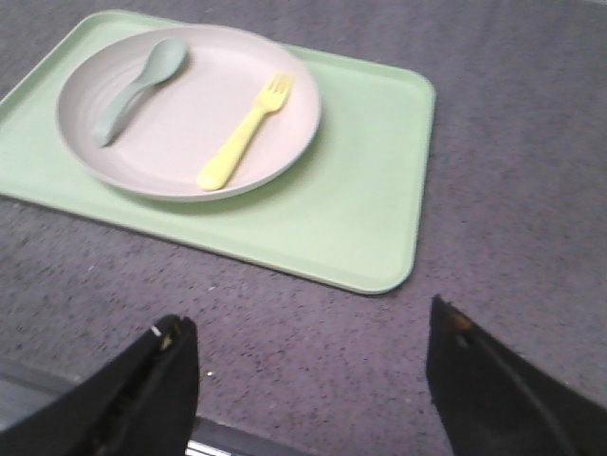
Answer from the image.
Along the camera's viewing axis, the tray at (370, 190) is 0.393 meters out.
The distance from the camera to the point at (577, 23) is 0.568 meters.
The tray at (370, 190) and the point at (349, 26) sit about 0.242 meters from each other.
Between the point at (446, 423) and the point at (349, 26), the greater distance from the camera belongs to the point at (349, 26).
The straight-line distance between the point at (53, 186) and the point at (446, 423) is 0.362 meters.
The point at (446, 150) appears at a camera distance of 0.428 meters.
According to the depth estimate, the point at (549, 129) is 0.452 meters from the camera.
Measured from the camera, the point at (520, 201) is 0.397 meters away.
